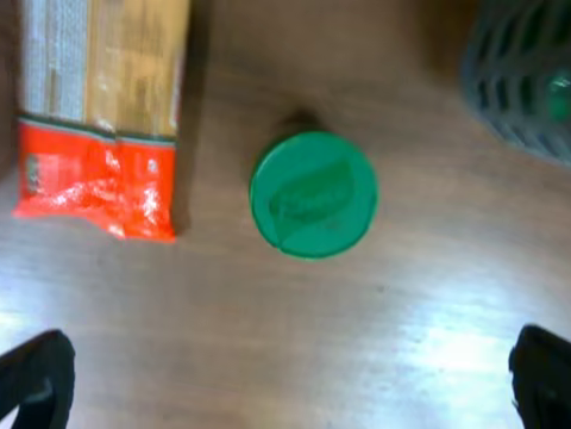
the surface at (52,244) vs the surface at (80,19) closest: surface at (80,19)
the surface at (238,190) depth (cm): 27
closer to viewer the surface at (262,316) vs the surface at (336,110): surface at (336,110)
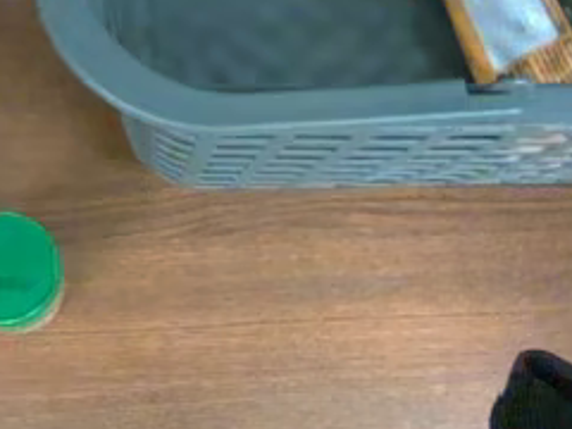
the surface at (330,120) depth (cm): 28
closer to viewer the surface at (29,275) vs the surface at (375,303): surface at (29,275)
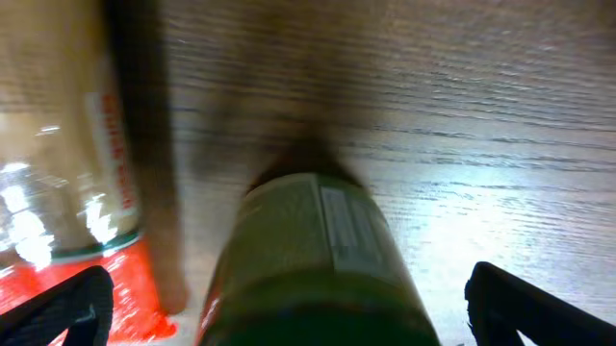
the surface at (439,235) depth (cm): 14
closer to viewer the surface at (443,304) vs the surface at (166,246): surface at (166,246)
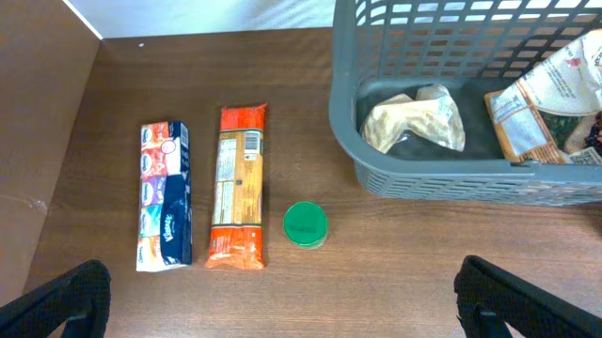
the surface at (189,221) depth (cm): 54
